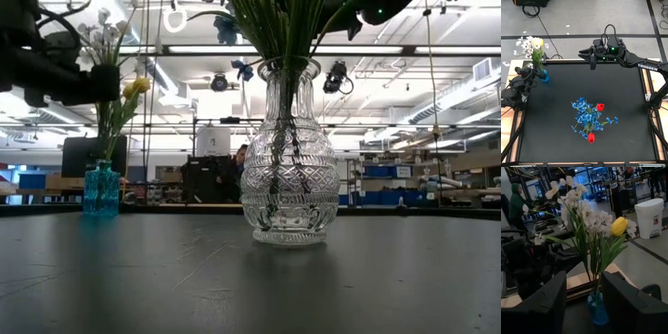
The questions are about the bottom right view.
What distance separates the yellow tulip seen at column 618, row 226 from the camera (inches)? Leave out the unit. 15
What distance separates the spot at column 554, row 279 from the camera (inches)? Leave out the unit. 3
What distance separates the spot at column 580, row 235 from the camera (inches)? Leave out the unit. 14
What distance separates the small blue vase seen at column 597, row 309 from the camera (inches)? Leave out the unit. 18
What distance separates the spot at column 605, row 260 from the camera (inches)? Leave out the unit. 15
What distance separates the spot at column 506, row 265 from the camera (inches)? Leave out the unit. 16
